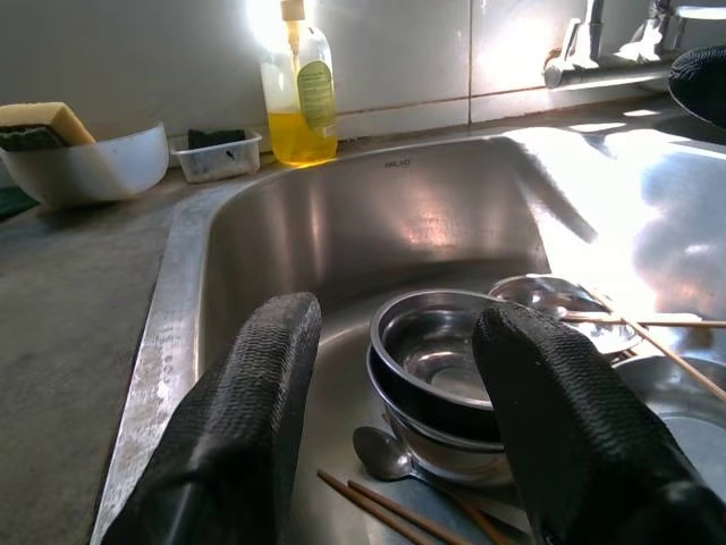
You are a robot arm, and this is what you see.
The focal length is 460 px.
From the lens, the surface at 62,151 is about 14 in away.
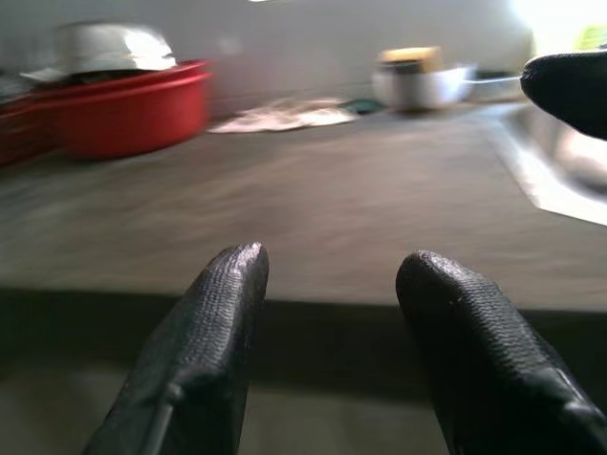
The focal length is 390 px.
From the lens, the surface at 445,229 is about 10 in away.
